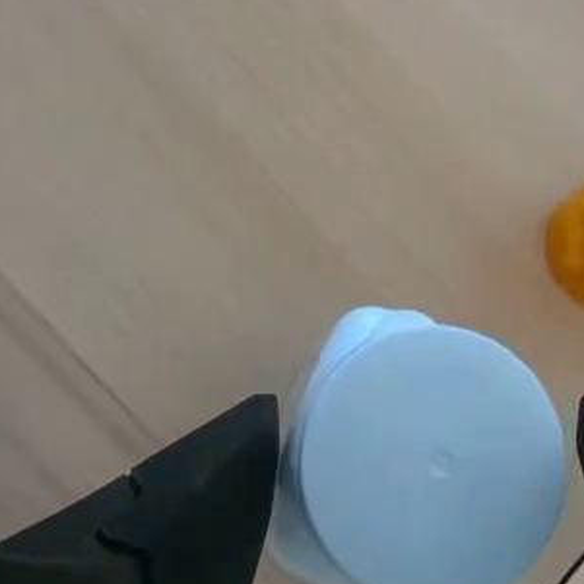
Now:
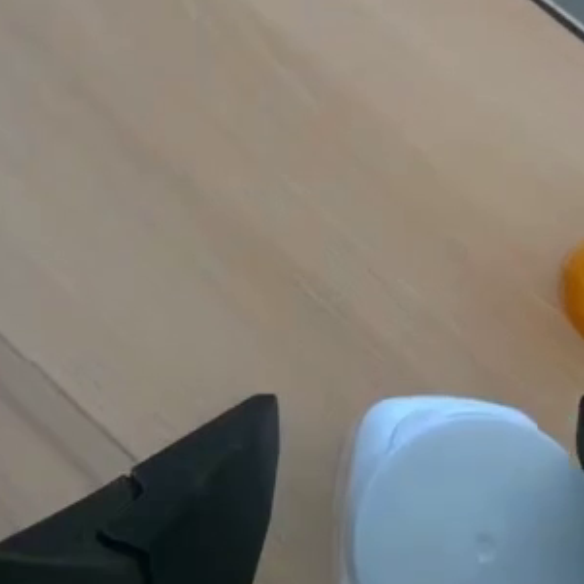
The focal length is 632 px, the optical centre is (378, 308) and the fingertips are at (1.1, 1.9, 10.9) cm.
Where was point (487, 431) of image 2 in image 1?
[462, 347]
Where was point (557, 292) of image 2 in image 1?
[539, 243]
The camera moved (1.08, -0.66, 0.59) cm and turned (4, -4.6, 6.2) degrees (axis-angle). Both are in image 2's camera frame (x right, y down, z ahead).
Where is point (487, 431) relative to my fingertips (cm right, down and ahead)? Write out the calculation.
Match in image 1: (462, 347)
Lens distortion: small
Without the rotation = (462, 347) rotated by (-4, 4.6, -6.2) degrees = (521, 380)
Shift in y = 380 - 431 = -51 px
Pixels from centre = 380 - 308 = 72 px
Depth = (focal length * move down - pixels from centre * move ahead) / shift = (632 * (-0.66) - 72 * 0.59) / (-51) = (-417.12 - 42.48) / (-51) = -459.6 / (-51) = 9.0 cm
Right of the camera = (x - centre x) * depth / focal length = (487 - 378) * 9.0 / 632 = 1.6 cm
Down from the camera = (y - centre y) * depth / focal length = (431 - 308) * 9.0 / 632 = 1.8 cm
From the fingertips = (right, down, depth) - fingertips = (1.6, 1.8, 9.0) - (1.1, 1.9, 10.9) = (0.5, -0.1, -1.9) cm
Would the fingertips close on that exact spot? yes
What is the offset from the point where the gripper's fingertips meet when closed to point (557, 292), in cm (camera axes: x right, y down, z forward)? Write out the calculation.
Match in image 1: (539, 243)
Lens distortion: small
Without the rotation = (539, 243) rotated by (-4, 4.6, -6.2) degrees = (587, 266)
Shift in x = 587 - 557 = 30 px
Pixels from centre = 587 - 378 = 209 px
Depth = (focal length * move right - pixels from centre * move ahead) / shift = (632 * 1.08 - 209 * 0.59) / 30 = (682.56 - 123.31) / 30 = 559.25 / 30 = 18.6 cm
Right of the camera = (x - centre x) * depth / focal length = (557 - 378) * 18.6 / 632 = 5.3 cm
Down from the camera = (y - centre y) * depth / focal length = (292 - 308) * 18.6 / 632 = -0.5 cm
From the fingertips = (right, down, depth) - fingertips = (5.3, -0.5, 18.6) - (1.1, 1.9, 10.9) = (4.2, -2.4, 7.7) cm
Would the fingertips close on that exact spot? no
